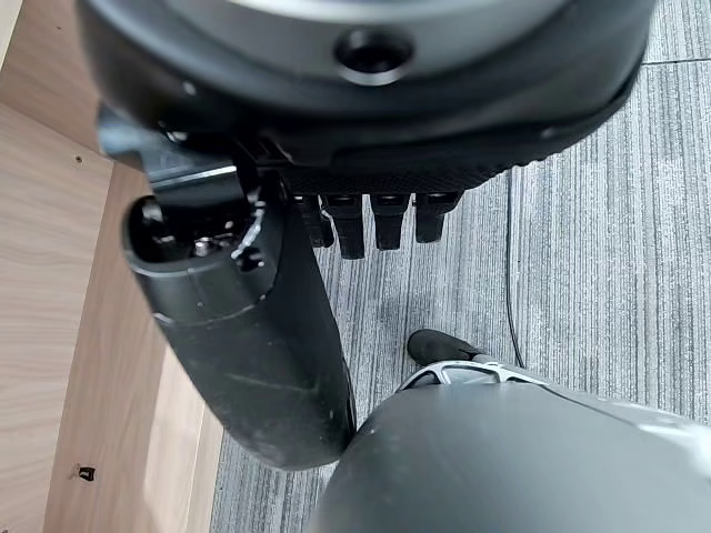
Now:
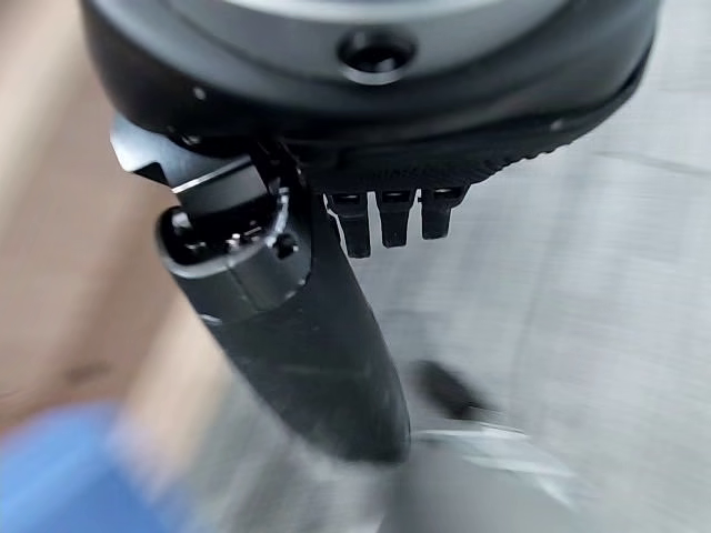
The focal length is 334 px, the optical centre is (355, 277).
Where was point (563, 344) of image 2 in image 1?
[544, 269]
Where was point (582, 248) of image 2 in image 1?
[532, 174]
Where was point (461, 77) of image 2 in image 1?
on the gripper
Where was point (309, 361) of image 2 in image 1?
on the gripper
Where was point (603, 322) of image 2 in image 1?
[573, 237]
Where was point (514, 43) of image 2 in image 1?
on the gripper
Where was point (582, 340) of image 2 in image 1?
[560, 259]
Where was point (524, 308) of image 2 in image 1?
[498, 248]
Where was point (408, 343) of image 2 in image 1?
[402, 318]
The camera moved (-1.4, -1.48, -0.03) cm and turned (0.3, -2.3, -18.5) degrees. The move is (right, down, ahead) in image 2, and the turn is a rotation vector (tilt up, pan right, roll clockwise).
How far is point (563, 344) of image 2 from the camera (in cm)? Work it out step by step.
In image 1: (544, 269)
Lens distortion: small
With the camera's turn undone = (544, 269) rotated by (-0.3, 2.3, 18.5) degrees = (554, 335)
Shift in x = 554 - 563 = -9 px, too small to triangulate
Depth ~ 52.4 cm
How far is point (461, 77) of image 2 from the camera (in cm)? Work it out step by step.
In image 1: it moves with the camera, so can't triangulate
Depth ~ 4.2 cm
